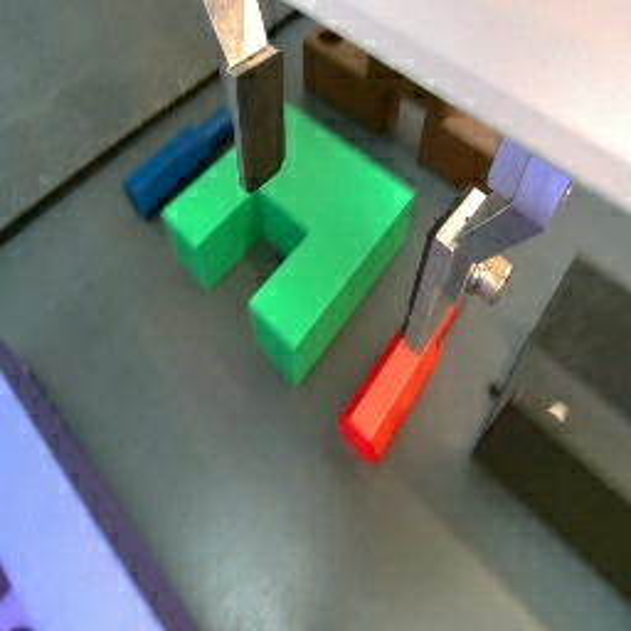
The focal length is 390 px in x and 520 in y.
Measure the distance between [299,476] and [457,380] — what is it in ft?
0.291

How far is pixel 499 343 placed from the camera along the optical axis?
20.7cm

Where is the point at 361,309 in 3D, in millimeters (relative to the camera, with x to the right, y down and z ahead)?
(30, -4, 218)

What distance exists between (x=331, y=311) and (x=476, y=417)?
82mm

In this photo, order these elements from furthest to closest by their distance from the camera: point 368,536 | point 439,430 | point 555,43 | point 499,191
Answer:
point 439,430 → point 368,536 → point 499,191 → point 555,43

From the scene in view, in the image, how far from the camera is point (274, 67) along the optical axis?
0.499ft

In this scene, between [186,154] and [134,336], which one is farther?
[186,154]

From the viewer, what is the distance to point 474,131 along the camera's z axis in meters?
0.237

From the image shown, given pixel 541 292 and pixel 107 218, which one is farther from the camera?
pixel 107 218

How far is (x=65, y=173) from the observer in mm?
254

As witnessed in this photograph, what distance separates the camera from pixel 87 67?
0.848ft

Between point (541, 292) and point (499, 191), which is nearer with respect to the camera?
point (499, 191)

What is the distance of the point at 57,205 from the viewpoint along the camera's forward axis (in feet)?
0.843

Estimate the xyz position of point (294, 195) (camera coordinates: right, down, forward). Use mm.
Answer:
(-8, -51, 215)

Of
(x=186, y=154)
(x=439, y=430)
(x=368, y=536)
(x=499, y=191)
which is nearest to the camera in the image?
(x=499, y=191)

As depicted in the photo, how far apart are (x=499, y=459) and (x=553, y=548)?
1.41 inches

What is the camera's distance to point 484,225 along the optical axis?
0.328 ft

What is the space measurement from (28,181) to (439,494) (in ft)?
0.912

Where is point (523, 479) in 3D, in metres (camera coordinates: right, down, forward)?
(0.091, 0.051, 0.161)

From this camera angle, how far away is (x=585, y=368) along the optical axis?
187 mm

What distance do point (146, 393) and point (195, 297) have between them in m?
0.049

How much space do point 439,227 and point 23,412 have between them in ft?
0.484

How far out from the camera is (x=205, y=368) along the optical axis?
20.3 cm
